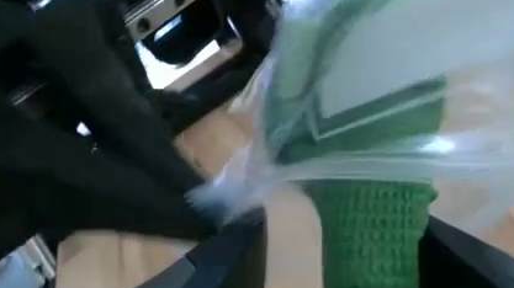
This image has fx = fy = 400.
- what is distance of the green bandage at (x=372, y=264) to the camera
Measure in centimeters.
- 8.0 cm
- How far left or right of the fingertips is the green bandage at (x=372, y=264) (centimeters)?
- right: 0.4 cm
